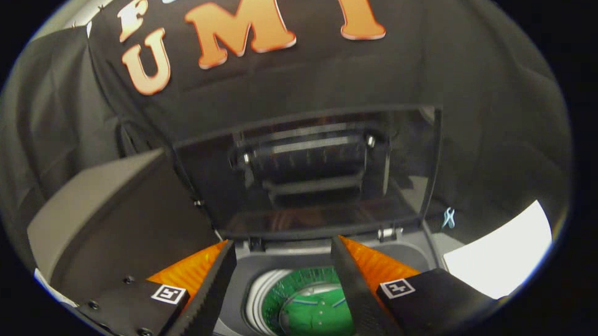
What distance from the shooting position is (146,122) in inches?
30.32

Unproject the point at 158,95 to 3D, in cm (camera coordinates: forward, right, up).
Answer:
(67.7, -64.2, 37.6)

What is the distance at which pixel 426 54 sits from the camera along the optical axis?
512 millimetres

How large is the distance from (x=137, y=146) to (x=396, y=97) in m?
1.291

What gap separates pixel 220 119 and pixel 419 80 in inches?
32.67

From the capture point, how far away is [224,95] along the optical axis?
0.682 metres

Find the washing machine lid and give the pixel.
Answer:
[312,168]

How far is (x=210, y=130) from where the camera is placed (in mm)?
781

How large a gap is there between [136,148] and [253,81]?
2.589ft

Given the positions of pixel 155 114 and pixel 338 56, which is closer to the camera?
pixel 338 56

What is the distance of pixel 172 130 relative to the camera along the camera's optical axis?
795mm

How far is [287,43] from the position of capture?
55.1cm

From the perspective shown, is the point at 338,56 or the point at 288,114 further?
the point at 288,114

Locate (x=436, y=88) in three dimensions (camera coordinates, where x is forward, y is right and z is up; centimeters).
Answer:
(58.8, 57.3, 35.5)

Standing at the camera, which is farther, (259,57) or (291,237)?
(259,57)

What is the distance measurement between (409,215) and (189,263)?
1.229ft

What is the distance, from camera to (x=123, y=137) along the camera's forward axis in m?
0.720

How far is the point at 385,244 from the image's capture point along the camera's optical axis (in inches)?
12.16
